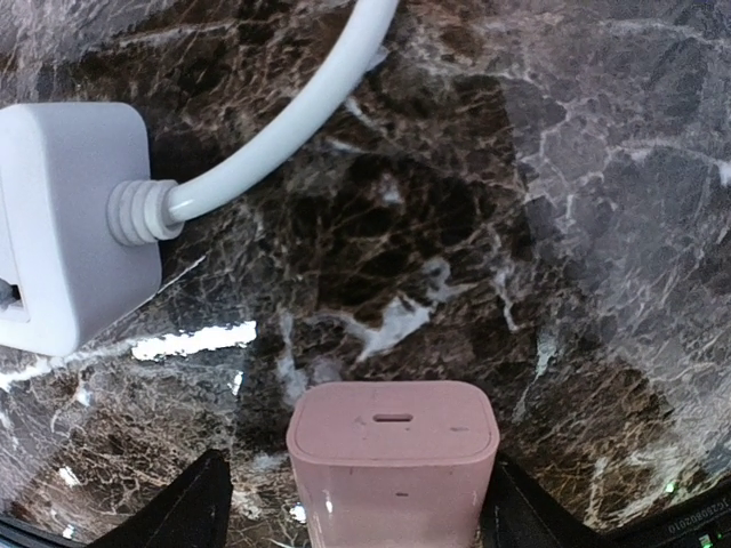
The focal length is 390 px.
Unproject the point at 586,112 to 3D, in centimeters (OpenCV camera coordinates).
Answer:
(4.8, -3.4, 6.6)

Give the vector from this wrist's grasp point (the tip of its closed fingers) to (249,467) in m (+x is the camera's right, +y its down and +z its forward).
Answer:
(-0.032, 0.006, 0.011)

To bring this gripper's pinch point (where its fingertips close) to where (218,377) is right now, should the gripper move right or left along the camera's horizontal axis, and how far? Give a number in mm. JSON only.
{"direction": "left", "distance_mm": 35}

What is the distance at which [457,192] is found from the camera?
7.5 cm

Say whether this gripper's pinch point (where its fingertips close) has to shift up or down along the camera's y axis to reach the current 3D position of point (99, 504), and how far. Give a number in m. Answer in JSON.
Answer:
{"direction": "down", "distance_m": 0.049}

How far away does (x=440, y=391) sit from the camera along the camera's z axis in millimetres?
84

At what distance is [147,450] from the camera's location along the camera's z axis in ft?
0.355

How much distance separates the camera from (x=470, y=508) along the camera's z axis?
0.070m

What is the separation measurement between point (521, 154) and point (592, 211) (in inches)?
0.82

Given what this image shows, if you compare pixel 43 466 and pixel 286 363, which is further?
pixel 43 466

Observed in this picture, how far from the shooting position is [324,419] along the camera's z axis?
0.077 metres

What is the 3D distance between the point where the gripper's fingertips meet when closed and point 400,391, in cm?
2.9

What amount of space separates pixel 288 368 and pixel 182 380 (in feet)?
0.104

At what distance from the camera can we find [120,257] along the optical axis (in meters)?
0.069

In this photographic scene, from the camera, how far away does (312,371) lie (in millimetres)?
91

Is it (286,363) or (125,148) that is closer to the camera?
(125,148)

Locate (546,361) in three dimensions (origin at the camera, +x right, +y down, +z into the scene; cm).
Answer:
(4.6, 2.1, 8.5)

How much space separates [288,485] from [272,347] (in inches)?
1.94

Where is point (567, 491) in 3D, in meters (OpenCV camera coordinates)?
(0.068, 0.069, 0.100)

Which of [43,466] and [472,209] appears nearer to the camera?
[472,209]

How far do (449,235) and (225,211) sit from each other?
0.047 meters

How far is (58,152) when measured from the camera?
5.0cm

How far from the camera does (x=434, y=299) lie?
8.3 cm

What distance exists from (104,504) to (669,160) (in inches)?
9.01

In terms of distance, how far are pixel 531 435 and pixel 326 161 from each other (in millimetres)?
87
